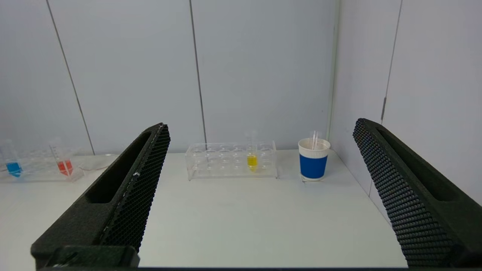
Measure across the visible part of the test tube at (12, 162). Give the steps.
Real size ~ 10.7 cm
Opposite edges: (3, 141), (18, 177)
Apparent size = sqrt((18 - 3)**2 + (177 - 141)**2) = 39 px
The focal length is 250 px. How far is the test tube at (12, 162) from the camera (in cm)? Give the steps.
Depth = focal length * real size / apparent size = 250 * 10.7 / 39 = 68.6 cm
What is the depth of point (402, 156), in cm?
9.6
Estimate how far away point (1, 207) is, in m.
0.58
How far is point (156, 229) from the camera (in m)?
0.48
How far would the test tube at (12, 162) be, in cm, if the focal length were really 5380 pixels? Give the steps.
Depth = focal length * real size / apparent size = 5380 * 10.7 / 39 = 1476.1 cm
